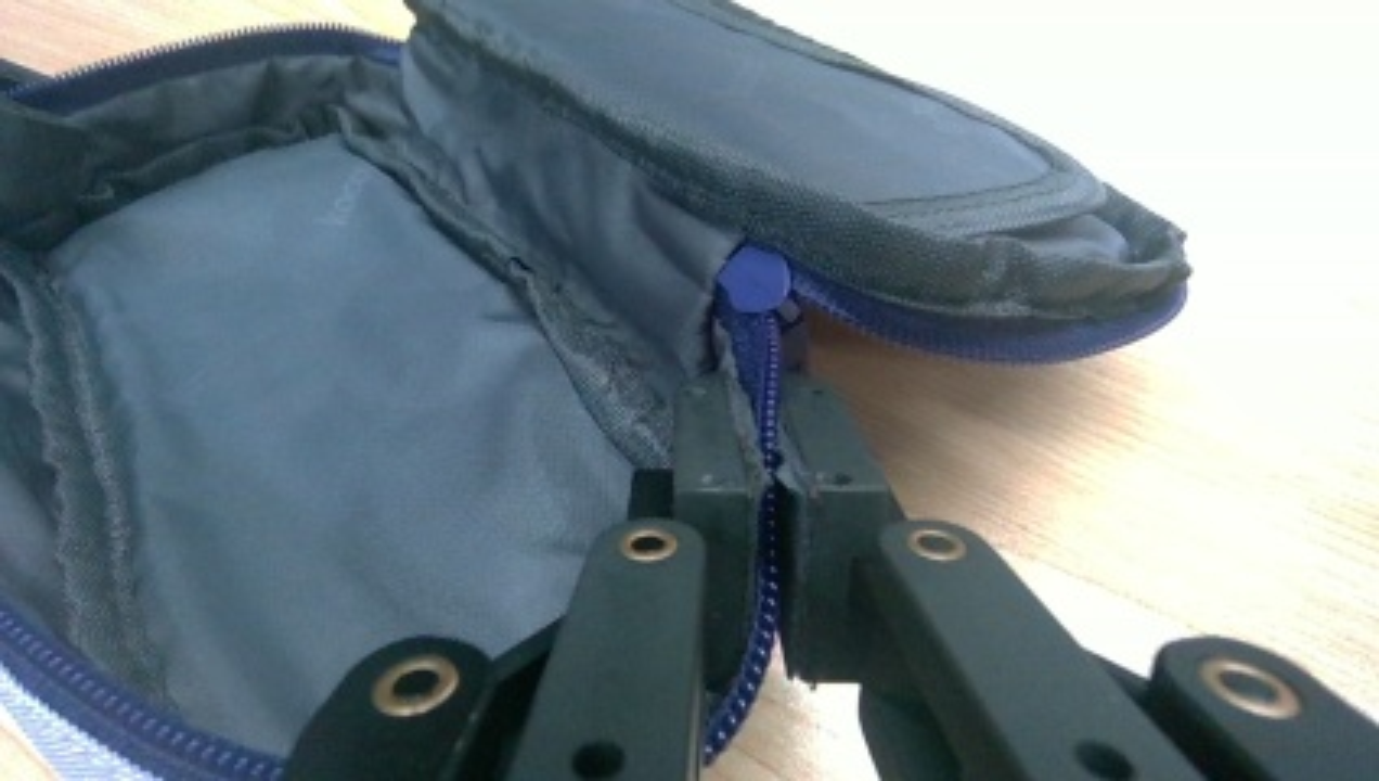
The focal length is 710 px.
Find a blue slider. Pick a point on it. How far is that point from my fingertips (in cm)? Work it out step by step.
Where the fingertips would meet: pixel (744, 431), depth ~ 11.2 cm
Blue slider: pixel (756, 281), depth ~ 10.8 cm
Ahead = object depth - fingertip depth = 10.8 - 11.2 = -0.4 cm
Right of the fingertips ~ 0.2 cm
Down from the fingertips ~ -2.3 cm
Straight-line distance = sqrt(ahead**2 + right**2 + down**2) = sqrt((-0.4)**2 + 0.2**2 + (-2.3)**2) = 2.3 cm
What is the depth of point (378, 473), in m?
0.13
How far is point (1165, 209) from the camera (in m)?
0.19
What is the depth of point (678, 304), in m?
0.12
